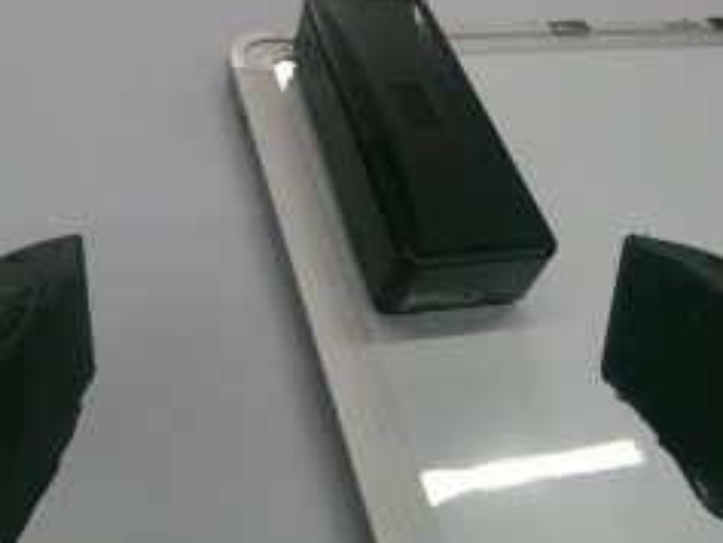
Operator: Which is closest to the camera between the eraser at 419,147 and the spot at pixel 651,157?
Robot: Looks like the eraser at 419,147.
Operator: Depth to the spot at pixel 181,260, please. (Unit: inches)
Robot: 8.1in or so.
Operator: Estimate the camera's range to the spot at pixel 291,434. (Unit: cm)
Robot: Looks like 18.1cm.
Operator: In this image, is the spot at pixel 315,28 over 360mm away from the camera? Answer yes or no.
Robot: No
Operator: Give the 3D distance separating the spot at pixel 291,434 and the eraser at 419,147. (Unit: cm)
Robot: Just about 9.4cm.
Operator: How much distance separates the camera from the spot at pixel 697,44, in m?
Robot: That's 0.338m.
